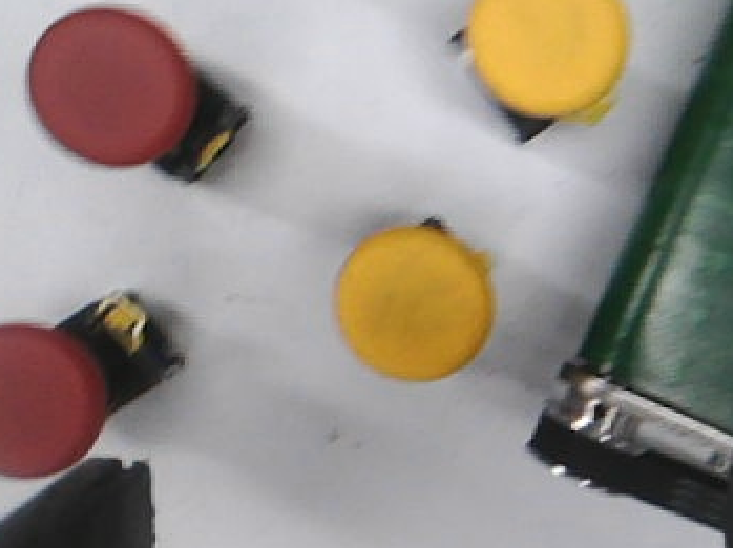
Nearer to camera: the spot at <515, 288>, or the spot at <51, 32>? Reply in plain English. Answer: The spot at <51, 32> is closer.
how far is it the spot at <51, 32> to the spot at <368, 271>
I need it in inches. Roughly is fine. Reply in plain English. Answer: It comes to 4 inches.
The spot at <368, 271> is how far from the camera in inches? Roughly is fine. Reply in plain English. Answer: 10 inches or so.
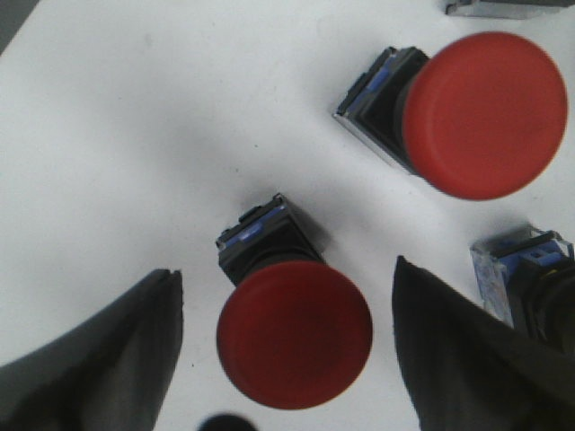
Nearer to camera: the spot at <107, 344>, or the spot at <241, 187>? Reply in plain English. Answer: The spot at <107, 344> is closer.
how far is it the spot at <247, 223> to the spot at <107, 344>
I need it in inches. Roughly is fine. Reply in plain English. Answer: It comes to 3 inches.
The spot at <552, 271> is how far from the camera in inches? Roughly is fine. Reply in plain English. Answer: 6 inches or so.
